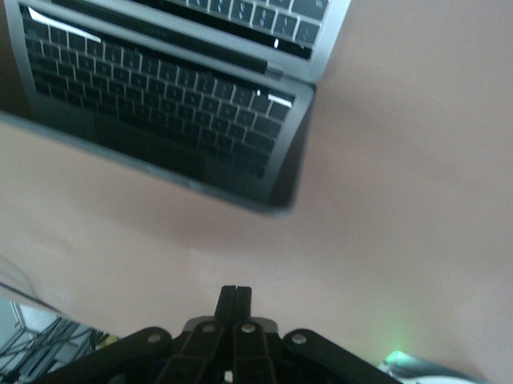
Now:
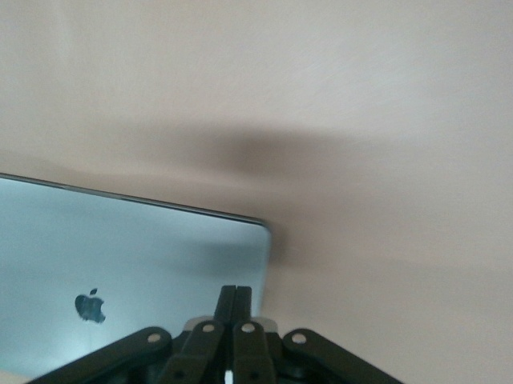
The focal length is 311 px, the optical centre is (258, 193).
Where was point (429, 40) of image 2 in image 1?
out of view
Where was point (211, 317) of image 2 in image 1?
on the gripper
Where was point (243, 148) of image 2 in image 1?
out of view
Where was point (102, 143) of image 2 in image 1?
out of view
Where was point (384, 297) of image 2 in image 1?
out of view
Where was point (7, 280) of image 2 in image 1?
out of view
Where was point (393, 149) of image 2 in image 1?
out of view
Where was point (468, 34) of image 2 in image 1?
out of view
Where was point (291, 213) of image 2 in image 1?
out of view
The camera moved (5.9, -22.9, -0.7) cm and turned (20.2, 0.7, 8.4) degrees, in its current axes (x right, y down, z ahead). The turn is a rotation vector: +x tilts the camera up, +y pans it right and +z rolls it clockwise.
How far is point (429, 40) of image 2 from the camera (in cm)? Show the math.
Match in image 1: out of view, so can't triangulate
Depth by eye ≈ 20.7 cm
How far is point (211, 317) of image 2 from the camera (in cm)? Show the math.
Match in image 1: it moves with the camera, so can't triangulate
Depth by eye ≈ 13.3 cm
